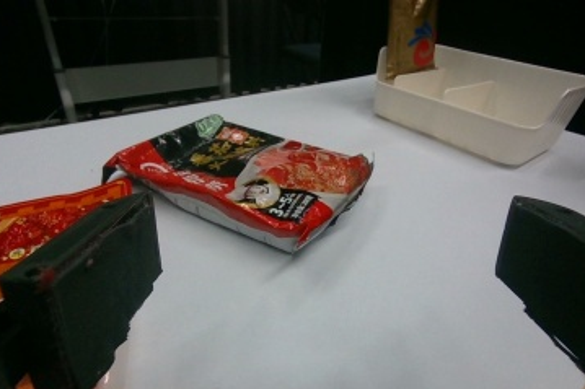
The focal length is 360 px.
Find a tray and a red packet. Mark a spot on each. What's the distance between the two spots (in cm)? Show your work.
Tray: at (478, 134), depth ~ 40.6 cm
Red packet: at (21, 222), depth ~ 24.2 cm
Difference across the image ~ 40.9 cm
Depth difference = 40.6 - 24.2 = 16.4 cm
Total distance = sqrt(difference across the image**2 + depth difference**2) = sqrt(40.9**2 + 16.4**2) = 44.1 cm
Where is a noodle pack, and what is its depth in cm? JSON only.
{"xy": [246, 181], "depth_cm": 27.4}
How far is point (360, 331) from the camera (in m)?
0.20
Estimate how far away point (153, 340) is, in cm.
18.8
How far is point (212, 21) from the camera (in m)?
2.05
